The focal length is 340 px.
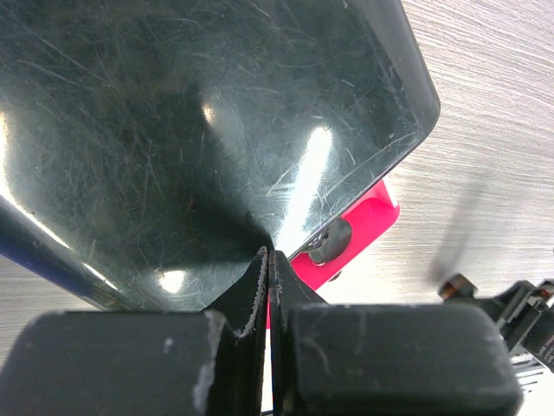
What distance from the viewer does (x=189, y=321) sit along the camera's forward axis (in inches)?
1.30

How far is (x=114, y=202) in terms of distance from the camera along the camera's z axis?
0.358 ft

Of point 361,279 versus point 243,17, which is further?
point 361,279

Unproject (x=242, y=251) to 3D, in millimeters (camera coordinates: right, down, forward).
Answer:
(-14, 17, 137)

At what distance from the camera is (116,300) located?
122mm

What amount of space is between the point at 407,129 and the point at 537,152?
0.462 meters

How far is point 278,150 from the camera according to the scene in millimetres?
125

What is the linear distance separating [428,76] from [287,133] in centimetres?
6.7

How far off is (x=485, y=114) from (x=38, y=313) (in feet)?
1.761

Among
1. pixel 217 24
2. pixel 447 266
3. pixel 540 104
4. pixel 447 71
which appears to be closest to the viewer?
pixel 217 24

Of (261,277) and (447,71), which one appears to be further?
(447,71)

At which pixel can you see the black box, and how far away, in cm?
[199, 130], 11.1 cm

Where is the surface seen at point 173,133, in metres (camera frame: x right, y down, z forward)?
(-0.033, -0.024, 0.109)

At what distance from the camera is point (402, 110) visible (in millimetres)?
138

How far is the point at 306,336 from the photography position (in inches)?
1.32

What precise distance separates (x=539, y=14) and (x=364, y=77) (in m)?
0.407

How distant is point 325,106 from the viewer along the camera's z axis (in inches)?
4.91

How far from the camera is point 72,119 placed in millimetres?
97
